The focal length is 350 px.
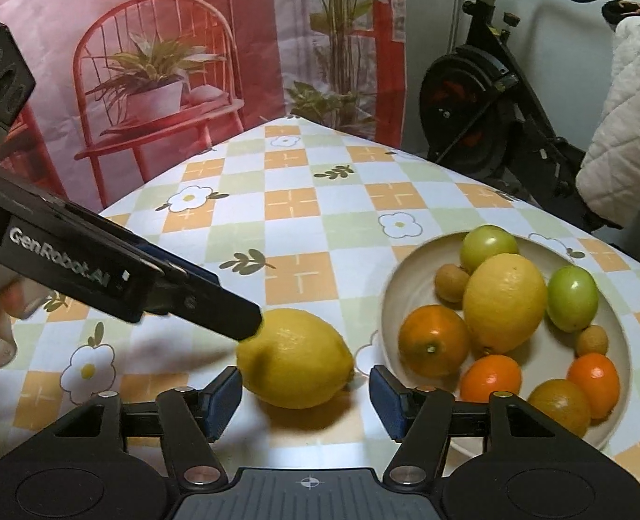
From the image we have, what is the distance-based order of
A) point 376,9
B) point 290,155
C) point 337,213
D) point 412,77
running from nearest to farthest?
point 337,213
point 290,155
point 376,9
point 412,77

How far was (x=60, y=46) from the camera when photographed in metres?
0.532

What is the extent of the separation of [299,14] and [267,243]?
2.500 ft

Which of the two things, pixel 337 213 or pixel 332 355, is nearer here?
pixel 332 355

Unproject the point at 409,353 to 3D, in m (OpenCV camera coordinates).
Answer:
(0.051, 0.052, 0.187)

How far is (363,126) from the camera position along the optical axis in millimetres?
1031

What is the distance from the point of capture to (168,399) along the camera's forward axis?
0.085m

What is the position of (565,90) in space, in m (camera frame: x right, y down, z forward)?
(0.876, -0.628, 0.910)

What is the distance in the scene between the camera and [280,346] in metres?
0.172

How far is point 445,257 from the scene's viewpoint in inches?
10.61

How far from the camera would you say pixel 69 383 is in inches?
8.27

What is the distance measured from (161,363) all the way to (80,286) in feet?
0.530

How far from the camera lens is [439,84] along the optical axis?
1.144m

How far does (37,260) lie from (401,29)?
1.092m

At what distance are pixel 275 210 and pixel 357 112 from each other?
0.770m

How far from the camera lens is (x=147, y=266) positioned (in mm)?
98

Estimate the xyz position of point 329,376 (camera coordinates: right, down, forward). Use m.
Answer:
(0.005, 0.060, 0.174)

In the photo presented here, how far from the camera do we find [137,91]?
0.707 metres

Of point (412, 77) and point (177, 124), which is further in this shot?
point (412, 77)

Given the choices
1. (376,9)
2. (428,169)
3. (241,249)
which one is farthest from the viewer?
(376,9)

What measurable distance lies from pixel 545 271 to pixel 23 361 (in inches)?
18.53

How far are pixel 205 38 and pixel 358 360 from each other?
0.837 metres

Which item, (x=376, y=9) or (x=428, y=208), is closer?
(x=428, y=208)
